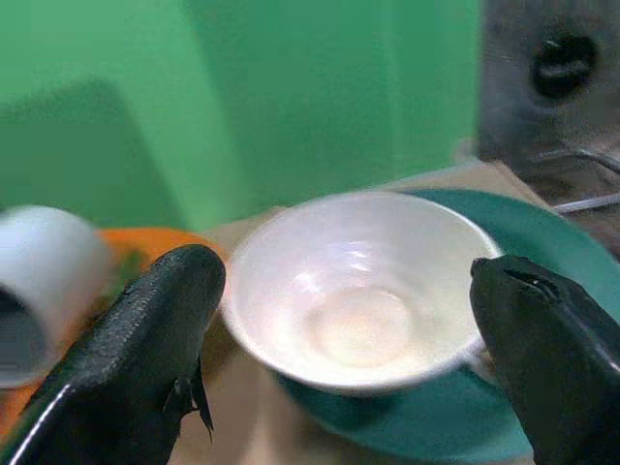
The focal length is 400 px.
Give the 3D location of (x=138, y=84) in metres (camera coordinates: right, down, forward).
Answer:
(-0.155, -0.131, 0.349)

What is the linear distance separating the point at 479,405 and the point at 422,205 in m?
0.120

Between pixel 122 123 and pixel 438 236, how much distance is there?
299 millimetres

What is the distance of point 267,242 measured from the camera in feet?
0.842

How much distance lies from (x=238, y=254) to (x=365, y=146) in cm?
21.6

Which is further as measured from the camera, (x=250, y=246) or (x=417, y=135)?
(x=417, y=135)

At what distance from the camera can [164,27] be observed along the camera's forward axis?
327mm

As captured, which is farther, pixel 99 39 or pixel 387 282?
pixel 99 39

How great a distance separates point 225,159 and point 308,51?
0.129 metres

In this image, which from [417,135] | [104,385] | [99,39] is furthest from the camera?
[417,135]

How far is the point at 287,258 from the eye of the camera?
264mm

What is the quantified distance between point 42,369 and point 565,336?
250mm

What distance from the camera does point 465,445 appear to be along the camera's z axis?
0.594ft

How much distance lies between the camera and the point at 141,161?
0.385 meters

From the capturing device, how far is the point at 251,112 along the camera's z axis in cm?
37.2

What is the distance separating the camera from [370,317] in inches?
9.99

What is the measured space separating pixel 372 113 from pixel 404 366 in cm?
25.5

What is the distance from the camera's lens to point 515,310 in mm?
79

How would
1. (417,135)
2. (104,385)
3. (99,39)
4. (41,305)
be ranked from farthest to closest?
(417,135) → (99,39) → (41,305) → (104,385)

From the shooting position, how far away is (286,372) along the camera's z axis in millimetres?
173

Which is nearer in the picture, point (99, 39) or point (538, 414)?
point (538, 414)

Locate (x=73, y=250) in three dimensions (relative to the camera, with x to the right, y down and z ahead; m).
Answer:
(-0.145, 0.011, 0.238)

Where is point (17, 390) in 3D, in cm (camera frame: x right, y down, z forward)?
(-16.4, 8.8, 21.9)
